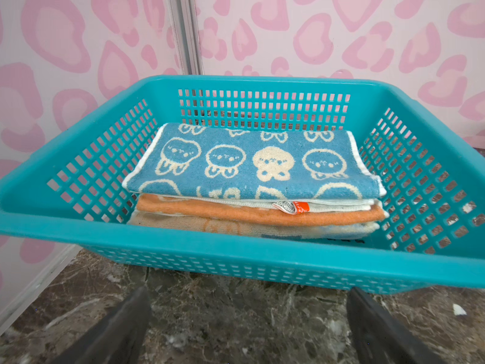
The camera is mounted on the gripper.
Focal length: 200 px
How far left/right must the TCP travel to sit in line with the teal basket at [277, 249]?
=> Right: 1.9 centimetres
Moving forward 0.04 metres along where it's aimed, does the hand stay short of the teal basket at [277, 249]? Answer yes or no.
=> No
